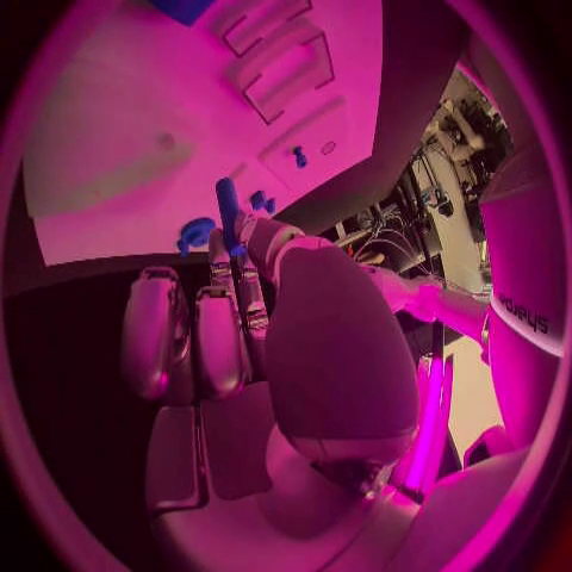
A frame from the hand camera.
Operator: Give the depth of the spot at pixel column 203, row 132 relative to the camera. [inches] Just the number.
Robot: 4.3
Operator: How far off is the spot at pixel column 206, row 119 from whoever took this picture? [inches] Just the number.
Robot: 3.9
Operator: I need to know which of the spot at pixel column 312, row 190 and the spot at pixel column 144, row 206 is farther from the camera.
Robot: spot at pixel column 312, row 190
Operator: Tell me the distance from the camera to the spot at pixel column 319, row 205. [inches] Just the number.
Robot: 16.0
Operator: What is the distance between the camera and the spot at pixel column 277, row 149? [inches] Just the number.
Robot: 6.5
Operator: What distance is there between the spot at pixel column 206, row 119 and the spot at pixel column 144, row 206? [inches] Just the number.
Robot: 4.4
